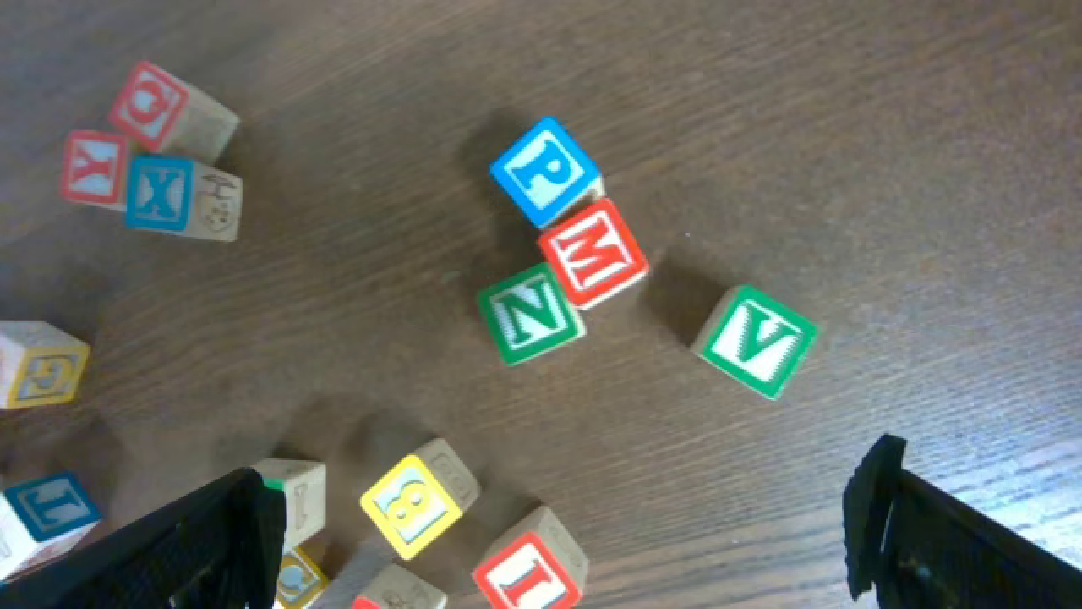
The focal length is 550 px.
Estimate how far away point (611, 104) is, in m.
0.228
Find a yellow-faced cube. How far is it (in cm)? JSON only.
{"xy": [426, 491], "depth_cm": 20.6}
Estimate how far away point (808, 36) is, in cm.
21.6
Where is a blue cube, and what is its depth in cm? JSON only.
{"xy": [546, 171], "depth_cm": 20.2}
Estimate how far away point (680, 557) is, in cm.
21.9
